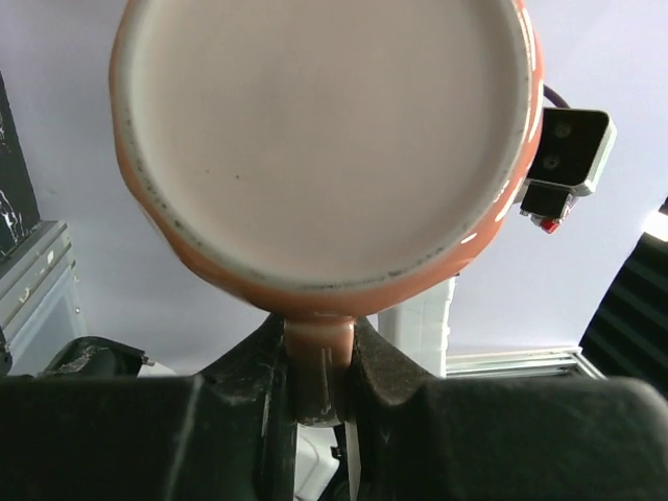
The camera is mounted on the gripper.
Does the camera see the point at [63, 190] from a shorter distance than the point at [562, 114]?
no
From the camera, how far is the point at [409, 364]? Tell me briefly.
Estimated at 8.5 centimetres.
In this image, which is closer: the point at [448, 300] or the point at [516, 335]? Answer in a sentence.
The point at [448, 300] sits closer.
